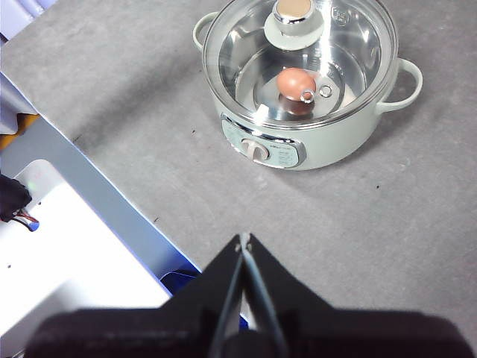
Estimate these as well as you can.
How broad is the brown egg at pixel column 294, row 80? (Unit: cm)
5.5 centimeters.

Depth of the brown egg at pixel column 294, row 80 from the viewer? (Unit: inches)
18.1 inches.

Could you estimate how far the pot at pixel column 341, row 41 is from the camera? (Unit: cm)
47.6 centimeters.

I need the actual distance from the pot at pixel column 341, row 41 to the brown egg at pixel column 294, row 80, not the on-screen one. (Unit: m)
0.093 meters.

